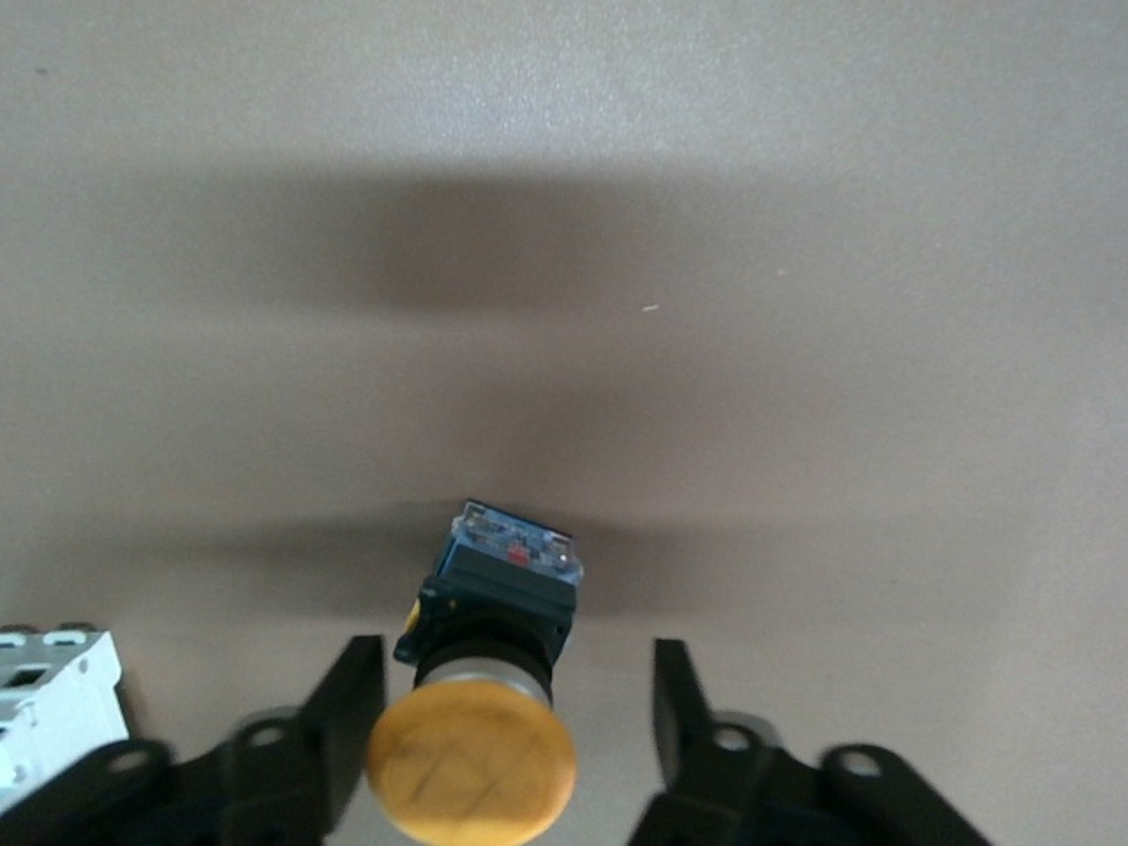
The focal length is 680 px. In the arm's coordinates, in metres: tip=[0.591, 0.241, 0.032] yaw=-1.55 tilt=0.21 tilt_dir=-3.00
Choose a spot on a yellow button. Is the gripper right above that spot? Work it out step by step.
Yellow button: pixel (473, 767)
Spot straight below the gripper: (523, 674)
Error right in the picture ≈ -0.008 m
Error up in the picture ≈ 0.014 m, ignoring height (the point only appears below the landing spot because of the viewpoint)
Picture right, in the arm's axes = (cos(yaw), sin(yaw)) = (cos(-1.55), sin(-1.55)) = (0.021, -1.000)
Picture up, in the arm's axes = (-sin(yaw), cos(yaw)) = (1.000, 0.021)
Move = error right × picture right + error up × picture up = -0.008 × (0.021, -1.000) + 0.014 × (1.000, 0.021) = (0.014, 0.008) m
New position = tip + move = (0.591, 0.241) + (0.014, 0.008) = (0.605, 0.249) m
Length of the move = √(0.014² + 0.008²) = 0.016 m
Lined up (within 0.02 m)? 0.016 < 0.02, so yes
